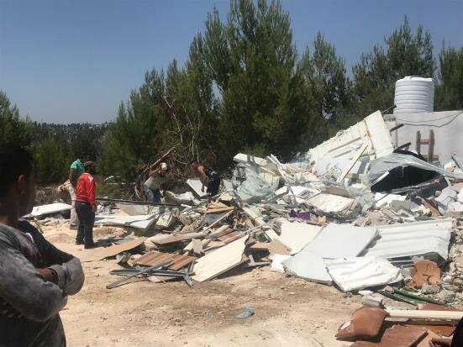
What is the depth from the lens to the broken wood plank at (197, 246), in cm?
696.9
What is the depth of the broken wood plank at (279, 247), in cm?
718.0
